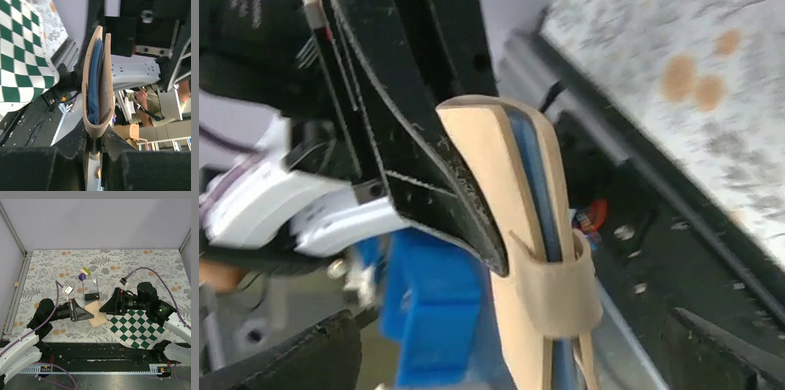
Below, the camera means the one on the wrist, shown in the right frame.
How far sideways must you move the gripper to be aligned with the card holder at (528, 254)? Right: 0.5 cm
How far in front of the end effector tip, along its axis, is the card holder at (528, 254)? About 1.0 cm
